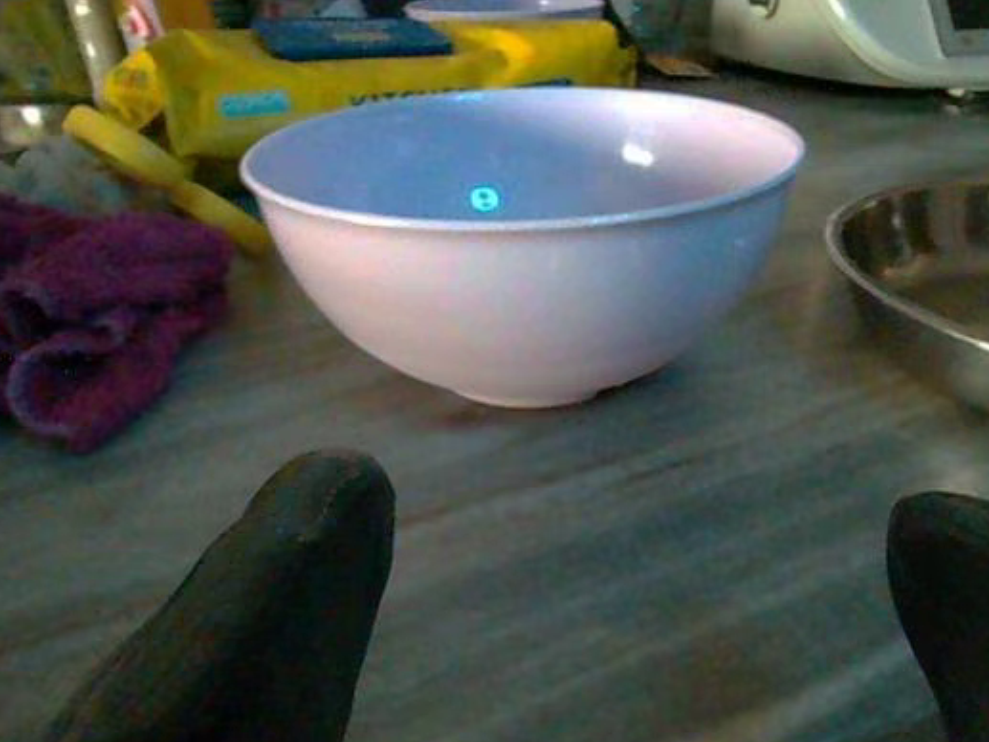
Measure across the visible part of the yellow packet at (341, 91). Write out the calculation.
Real size ≈ 25.2 cm
Edge pixels: (106, 98), (631, 83)
Size in pixels = √((631 − 106)² + (98 − 83)²) = 525 px
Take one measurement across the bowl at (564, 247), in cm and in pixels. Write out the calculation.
Real size ≈ 10.8 cm
Edge pixels: (278, 247), (769, 247)
Size in pixels = 769 − 278 = 491 px
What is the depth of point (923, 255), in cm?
26.2
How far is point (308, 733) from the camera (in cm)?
7.2
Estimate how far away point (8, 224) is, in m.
0.224
